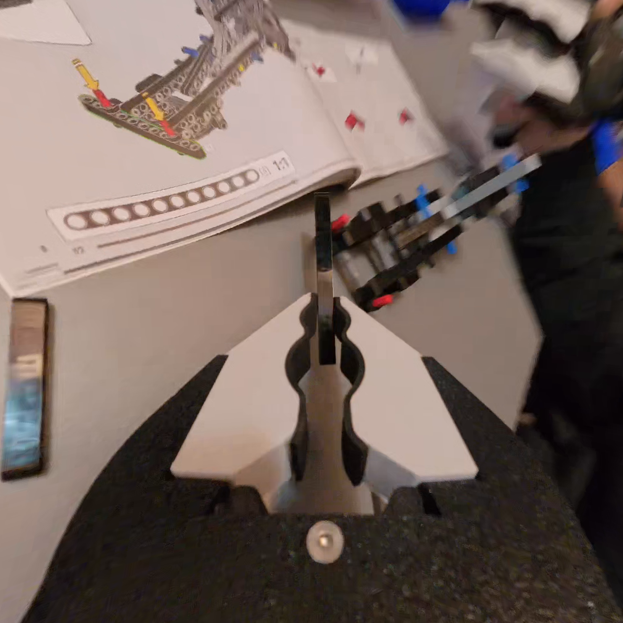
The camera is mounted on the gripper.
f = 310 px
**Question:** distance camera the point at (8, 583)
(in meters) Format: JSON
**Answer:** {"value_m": 0.084}

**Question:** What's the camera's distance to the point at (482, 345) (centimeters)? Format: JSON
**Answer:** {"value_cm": 26.8}

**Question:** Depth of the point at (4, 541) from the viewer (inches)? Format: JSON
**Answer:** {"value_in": 3.4}

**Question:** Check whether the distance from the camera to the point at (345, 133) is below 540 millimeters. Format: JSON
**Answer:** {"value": true}

